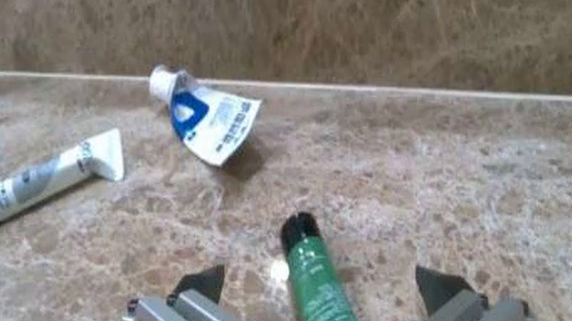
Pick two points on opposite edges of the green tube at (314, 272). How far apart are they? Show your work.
True size ~ 2.5 cm
Opposite edges: (289, 284), (332, 265)
Apparent size = sqrt((332 - 289)**2 + (284 - 265)**2) = 47 px
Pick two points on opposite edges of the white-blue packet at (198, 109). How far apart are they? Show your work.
True size ~ 5.4 cm
Opposite edges: (184, 145), (207, 87)
Apparent size = sqrt((207 - 184)**2 + (145 - 87)**2) = 62 px
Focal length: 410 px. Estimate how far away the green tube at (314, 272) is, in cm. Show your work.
Distance = focal length * true size / apparent size = 410 * 2.5 / 47 = 21.8 cm
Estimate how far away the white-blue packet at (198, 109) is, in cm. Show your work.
Distance = focal length * true size / apparent size = 410 * 5.4 / 62 = 35.7 cm
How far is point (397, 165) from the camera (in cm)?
30.1
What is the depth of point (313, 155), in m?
0.324
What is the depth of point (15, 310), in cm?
25.8
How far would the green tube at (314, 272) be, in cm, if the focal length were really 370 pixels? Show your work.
Distance = focal length * true size / apparent size = 370 * 2.5 / 47 = 19.7 cm
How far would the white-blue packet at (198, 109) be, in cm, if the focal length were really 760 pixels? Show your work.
Distance = focal length * true size / apparent size = 760 * 5.4 / 62 = 66.2 cm
